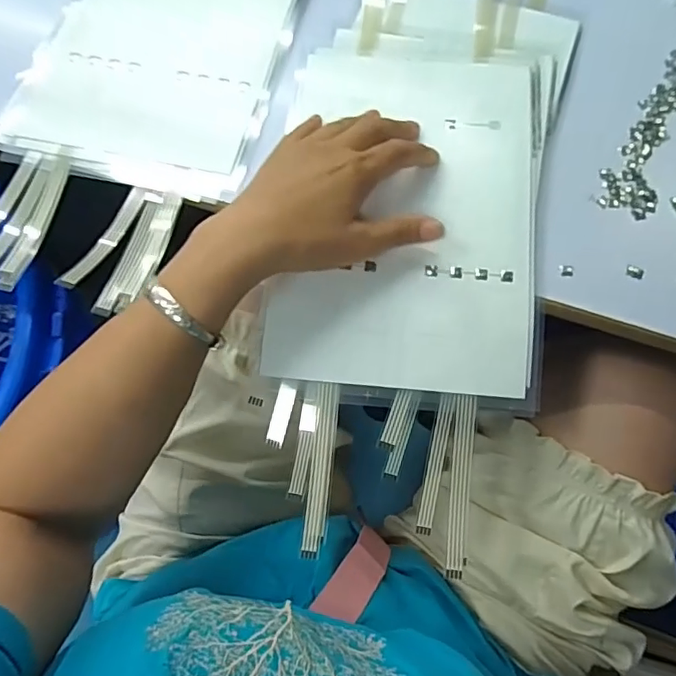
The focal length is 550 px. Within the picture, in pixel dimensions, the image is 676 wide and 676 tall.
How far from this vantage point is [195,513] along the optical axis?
0.427 meters

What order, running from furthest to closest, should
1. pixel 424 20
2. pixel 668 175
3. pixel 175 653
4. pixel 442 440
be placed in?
pixel 424 20 → pixel 668 175 → pixel 442 440 → pixel 175 653

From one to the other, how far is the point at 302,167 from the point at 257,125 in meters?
0.110

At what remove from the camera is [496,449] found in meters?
0.445

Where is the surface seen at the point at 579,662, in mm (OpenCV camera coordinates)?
(184, 248, 393)

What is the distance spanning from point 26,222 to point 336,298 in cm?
23.0

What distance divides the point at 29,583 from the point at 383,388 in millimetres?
226

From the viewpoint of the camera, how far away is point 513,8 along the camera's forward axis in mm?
456

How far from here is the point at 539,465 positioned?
40.3 centimetres

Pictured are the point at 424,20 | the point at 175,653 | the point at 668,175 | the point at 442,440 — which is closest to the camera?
the point at 175,653

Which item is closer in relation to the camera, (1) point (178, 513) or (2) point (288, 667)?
(2) point (288, 667)

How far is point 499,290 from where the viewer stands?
1.183 feet

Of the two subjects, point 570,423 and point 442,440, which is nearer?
point 442,440

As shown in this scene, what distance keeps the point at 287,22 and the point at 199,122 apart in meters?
0.113

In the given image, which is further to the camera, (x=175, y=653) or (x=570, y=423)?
(x=570, y=423)

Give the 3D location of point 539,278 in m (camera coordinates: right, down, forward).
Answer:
(0.133, -0.037, 0.363)

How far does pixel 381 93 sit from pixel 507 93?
9.3 cm

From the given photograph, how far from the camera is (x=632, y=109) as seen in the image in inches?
16.41

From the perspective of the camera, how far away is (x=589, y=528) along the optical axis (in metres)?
0.380

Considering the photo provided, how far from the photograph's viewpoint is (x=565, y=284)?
362 mm

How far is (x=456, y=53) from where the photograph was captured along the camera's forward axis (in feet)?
1.443

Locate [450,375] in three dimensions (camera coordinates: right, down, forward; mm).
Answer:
(73, 26, 350)

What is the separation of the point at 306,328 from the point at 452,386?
0.334 feet
